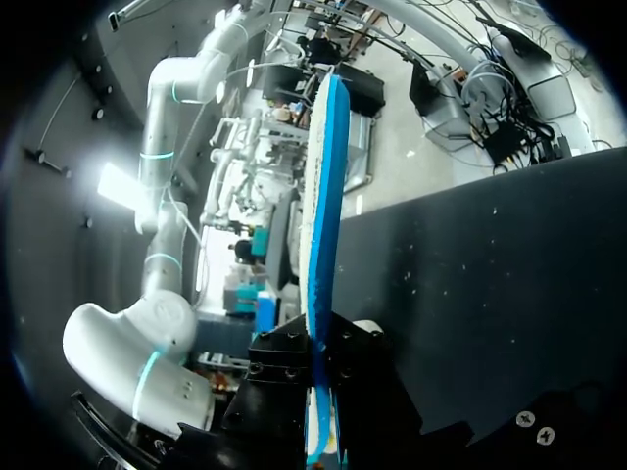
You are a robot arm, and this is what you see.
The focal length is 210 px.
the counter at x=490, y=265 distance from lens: 14 centimetres
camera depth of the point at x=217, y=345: 153 centimetres
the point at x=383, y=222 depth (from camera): 33 centimetres
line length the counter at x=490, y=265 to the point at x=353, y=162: 209 centimetres
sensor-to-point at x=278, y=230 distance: 165 centimetres
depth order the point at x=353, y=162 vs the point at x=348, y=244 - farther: the point at x=353, y=162
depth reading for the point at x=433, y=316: 20 centimetres
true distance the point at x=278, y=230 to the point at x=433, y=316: 153 centimetres
